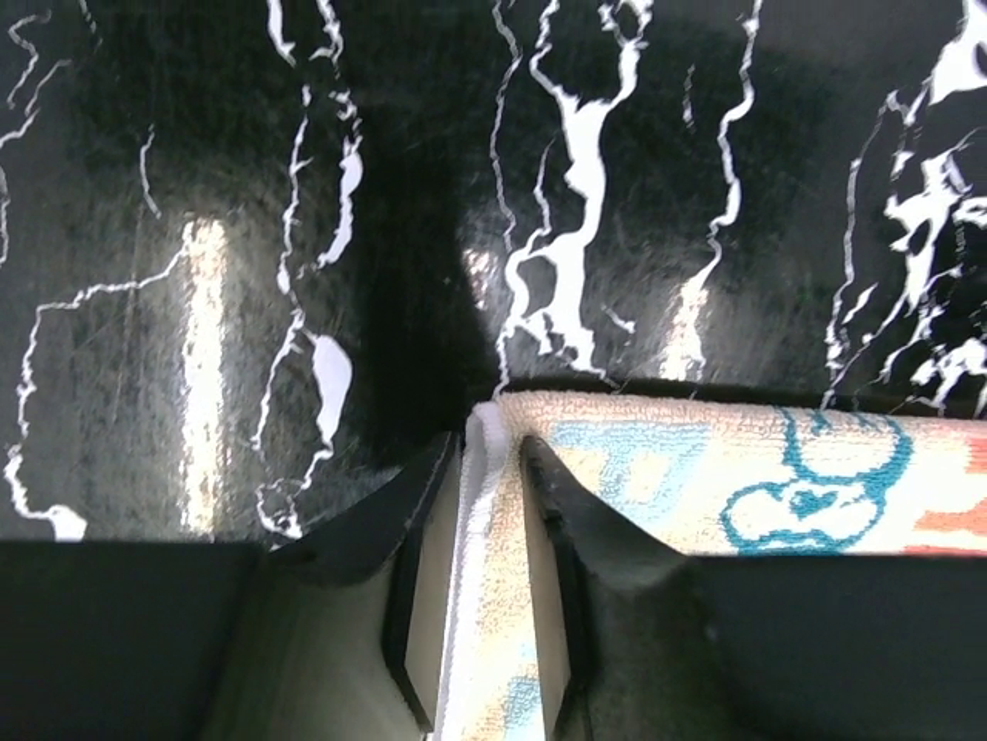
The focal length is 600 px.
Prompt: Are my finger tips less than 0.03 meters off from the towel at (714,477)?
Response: No.

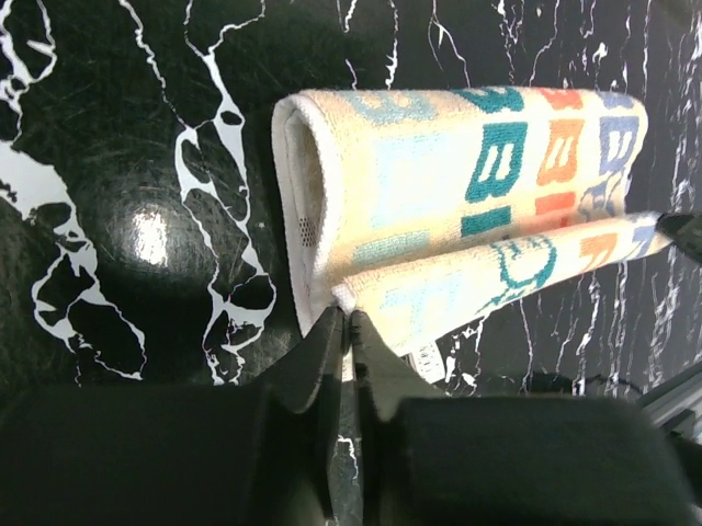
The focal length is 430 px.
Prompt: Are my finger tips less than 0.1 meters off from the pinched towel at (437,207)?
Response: Yes.

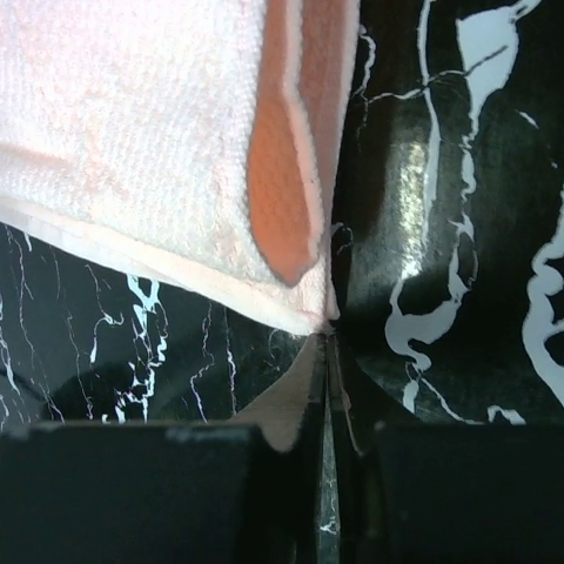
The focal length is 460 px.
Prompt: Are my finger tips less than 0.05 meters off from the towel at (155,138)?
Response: No.

